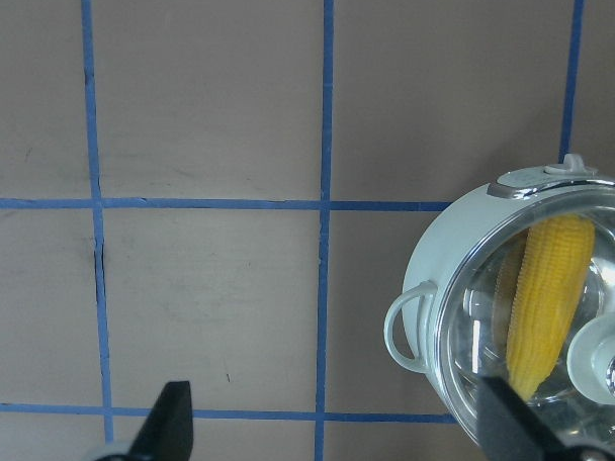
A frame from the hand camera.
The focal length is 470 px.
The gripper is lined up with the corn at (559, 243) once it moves 21.0 cm right and 1.5 cm up.
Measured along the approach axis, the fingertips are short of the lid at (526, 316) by 24.8 cm.
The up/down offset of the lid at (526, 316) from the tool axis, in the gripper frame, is 5.3 cm down.
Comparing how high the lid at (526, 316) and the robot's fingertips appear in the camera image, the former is higher.
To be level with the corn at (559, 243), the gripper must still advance 23.3 cm.
